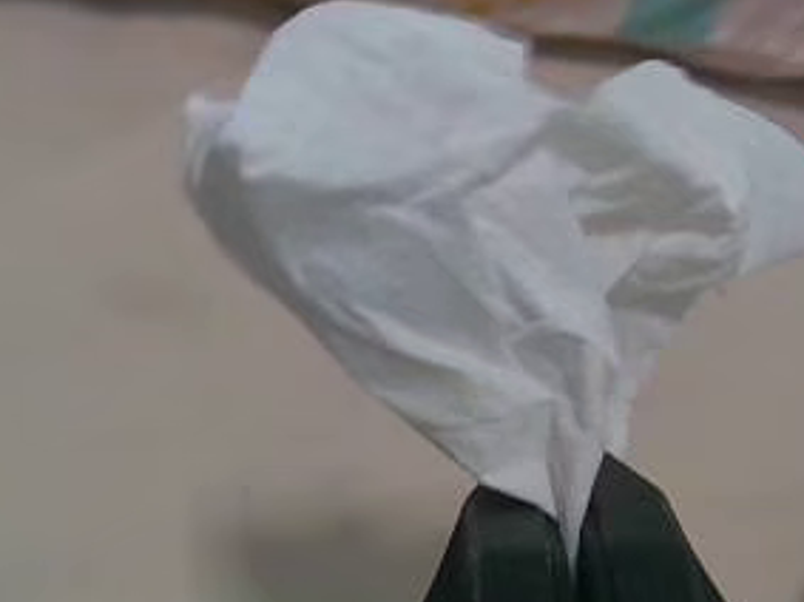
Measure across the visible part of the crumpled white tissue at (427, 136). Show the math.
True size: about 4.6 cm
Opposite edges: (288, 20), (669, 338)
Size in pixels = sqrt((669 - 288)^2 + (338 - 20)^2) = 496 px
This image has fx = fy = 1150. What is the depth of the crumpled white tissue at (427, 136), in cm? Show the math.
Distance = focal length * true size / size in pixels = 1150 * 4.6 / 496 = 10.7 cm
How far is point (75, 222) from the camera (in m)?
0.33
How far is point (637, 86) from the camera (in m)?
0.10
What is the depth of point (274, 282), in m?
0.10
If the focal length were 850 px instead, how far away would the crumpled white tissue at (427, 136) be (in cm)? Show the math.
Distance = focal length * true size / size in pixels = 850 * 4.6 / 496 = 7.9 cm
